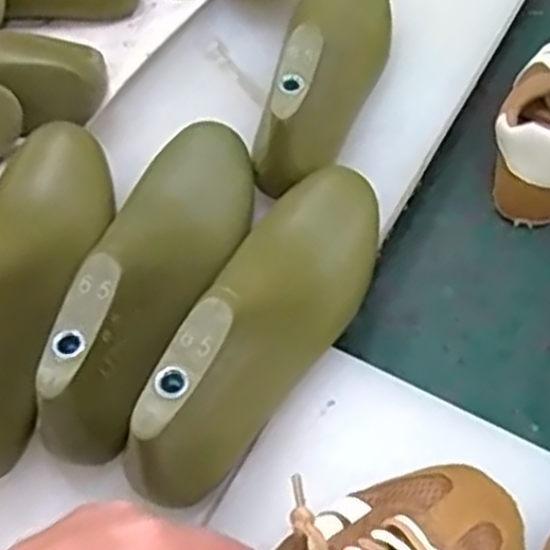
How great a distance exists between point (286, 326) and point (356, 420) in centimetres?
7.4

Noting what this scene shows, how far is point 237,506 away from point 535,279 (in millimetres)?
280

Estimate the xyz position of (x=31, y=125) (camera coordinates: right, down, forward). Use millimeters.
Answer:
(-166, -102, 567)

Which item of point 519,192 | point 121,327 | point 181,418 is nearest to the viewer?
point 181,418

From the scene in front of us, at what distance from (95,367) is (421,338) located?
0.780 feet

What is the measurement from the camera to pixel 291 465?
47.0 cm

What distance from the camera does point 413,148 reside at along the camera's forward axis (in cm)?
60.0

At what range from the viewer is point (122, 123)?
2.007 ft

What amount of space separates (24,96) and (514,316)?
370 mm

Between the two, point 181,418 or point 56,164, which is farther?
point 56,164

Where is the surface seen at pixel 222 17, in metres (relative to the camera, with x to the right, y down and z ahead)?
(-0.043, -0.210, 0.665)

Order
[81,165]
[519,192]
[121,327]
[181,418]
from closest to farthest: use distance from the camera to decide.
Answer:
[181,418]
[121,327]
[81,165]
[519,192]

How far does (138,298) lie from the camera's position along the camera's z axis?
455 mm

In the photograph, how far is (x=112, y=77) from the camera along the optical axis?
0.640 meters

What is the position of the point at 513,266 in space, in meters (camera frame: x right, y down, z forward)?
(0.176, -0.006, 0.600)

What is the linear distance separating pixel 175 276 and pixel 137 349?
1.95 inches

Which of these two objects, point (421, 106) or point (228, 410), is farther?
point (421, 106)

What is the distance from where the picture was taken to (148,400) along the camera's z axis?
39.9 cm

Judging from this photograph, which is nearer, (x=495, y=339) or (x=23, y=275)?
(x=23, y=275)

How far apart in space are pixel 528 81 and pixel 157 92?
0.954 feet

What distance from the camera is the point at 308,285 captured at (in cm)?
47.8

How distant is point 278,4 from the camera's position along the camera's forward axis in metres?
0.660

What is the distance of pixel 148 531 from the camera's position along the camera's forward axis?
304mm
